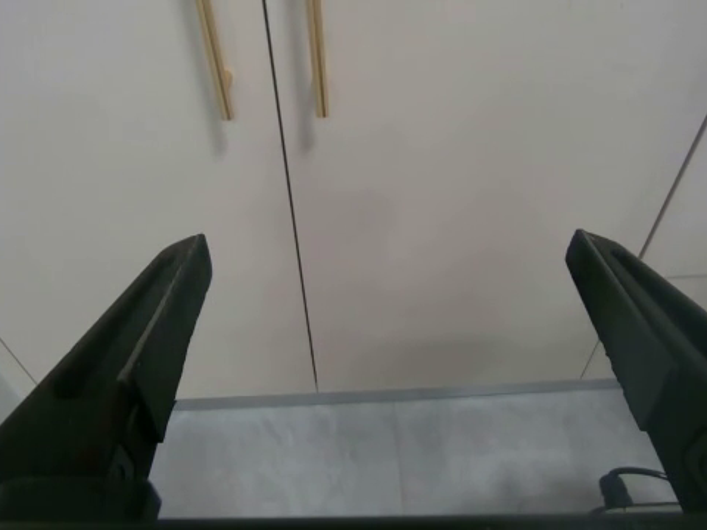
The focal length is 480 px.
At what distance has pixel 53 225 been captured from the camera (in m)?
0.48

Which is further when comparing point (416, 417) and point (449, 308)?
point (416, 417)

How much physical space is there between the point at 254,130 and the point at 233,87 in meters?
0.04

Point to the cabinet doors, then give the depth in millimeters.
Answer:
(447, 192), 462 millimeters

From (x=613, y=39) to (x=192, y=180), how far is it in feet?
1.22

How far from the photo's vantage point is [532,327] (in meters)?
0.60

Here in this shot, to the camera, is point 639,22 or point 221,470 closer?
point 639,22

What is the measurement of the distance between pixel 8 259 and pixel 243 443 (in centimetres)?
41.5

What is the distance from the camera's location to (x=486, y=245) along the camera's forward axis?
508mm

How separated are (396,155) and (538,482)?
0.54 m

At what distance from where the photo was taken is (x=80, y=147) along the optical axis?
0.42 m

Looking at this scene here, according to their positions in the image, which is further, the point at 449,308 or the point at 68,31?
the point at 449,308

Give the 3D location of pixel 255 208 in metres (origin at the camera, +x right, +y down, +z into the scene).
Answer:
(-0.095, -0.055, 0.468)

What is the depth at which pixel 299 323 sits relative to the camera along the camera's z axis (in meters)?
0.58

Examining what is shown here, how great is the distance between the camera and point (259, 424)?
76.0 cm

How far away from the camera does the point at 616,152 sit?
44.1cm

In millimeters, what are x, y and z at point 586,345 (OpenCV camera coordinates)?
(310, 107, 633)

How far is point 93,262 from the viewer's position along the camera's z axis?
513 millimetres
